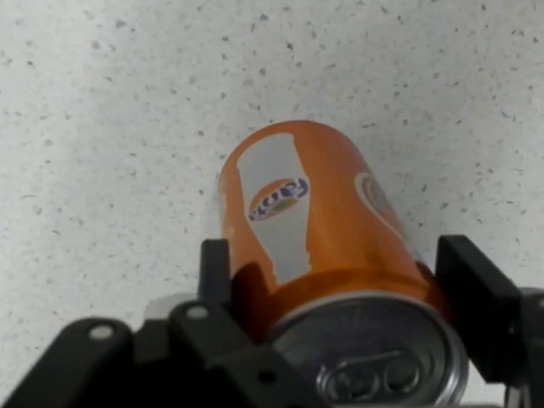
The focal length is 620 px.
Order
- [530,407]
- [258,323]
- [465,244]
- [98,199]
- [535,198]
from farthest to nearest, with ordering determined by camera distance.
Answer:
[535,198] > [98,199] > [465,244] > [258,323] > [530,407]

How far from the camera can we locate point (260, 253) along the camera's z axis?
0.153 meters

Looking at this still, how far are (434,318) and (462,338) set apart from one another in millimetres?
20

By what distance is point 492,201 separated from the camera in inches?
10.52

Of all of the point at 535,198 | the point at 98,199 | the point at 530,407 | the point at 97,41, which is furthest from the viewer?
the point at 535,198

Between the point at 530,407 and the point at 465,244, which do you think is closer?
the point at 530,407

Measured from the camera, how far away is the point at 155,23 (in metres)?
0.213

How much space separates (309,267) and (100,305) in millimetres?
157

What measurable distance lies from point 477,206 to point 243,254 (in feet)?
0.471

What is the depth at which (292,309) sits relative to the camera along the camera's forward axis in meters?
0.135

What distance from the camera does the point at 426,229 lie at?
270 mm

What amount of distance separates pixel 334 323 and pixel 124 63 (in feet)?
0.428

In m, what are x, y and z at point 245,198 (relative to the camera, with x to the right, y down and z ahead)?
(-0.008, -0.001, 0.180)

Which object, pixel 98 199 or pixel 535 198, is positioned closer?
pixel 98 199

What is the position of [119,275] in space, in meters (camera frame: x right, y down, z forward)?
(-0.066, 0.031, 0.262)

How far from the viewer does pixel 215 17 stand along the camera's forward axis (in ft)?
0.706

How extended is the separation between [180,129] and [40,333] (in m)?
0.118

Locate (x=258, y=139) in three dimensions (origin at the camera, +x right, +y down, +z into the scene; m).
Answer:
(-0.005, -0.021, 0.204)

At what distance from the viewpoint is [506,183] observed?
263mm

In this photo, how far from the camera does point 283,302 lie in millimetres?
137

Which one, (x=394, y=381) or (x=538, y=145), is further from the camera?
(x=538, y=145)

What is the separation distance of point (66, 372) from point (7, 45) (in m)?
0.147

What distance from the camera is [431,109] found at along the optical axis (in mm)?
243
